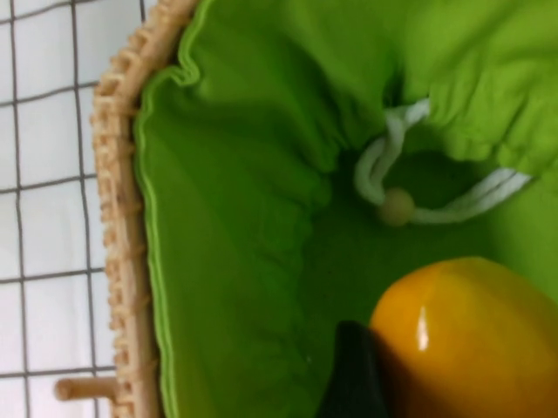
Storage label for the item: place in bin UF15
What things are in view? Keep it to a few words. Lined basket, drawstring, bead, orange object, grid surface
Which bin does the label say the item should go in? The label says it should go in bin UF15.
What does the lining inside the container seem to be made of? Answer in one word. Fabric
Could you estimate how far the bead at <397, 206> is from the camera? 199 mm
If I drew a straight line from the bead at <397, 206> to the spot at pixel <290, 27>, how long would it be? 82 mm
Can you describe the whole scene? The camera looks down into a woven basket with a green cloth lining and a white drawstring. A shiny, rounded orange object is at the lower right, next to a dark blurry shape. The basket sits on a white surface with a dark grid pattern.
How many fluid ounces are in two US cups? Two US cups are equal to 16 US fluid ounces.
